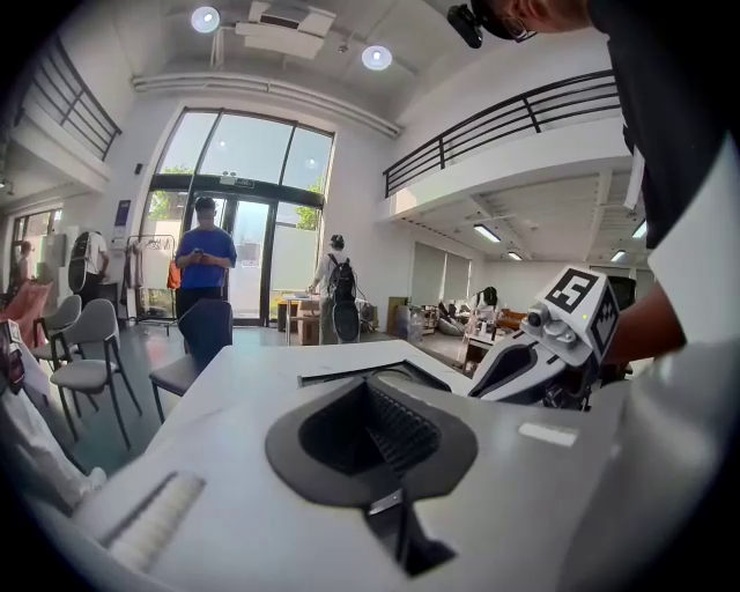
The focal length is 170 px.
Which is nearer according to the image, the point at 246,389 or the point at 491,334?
the point at 246,389

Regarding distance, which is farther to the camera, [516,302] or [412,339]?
[516,302]

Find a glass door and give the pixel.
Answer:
(250, 261)

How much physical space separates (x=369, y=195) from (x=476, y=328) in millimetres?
3399

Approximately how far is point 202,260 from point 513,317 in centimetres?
759.4

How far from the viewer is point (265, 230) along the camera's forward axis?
2.952 metres

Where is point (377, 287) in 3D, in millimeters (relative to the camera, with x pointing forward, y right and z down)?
(4003, 294, -106)

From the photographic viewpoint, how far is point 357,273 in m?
3.720

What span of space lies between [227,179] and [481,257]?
791.8cm

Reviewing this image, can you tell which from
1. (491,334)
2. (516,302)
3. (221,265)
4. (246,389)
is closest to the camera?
(246,389)

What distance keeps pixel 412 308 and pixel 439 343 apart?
108.7 centimetres

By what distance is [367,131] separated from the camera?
3.399m

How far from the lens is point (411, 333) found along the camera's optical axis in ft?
12.693

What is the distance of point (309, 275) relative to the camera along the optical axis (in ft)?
11.506

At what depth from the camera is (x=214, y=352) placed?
2.825ft

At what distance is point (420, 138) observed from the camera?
2868 millimetres

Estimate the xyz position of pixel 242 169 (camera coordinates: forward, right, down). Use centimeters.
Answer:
(252.9, -235.1, -235.9)

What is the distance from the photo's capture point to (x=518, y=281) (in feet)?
15.645
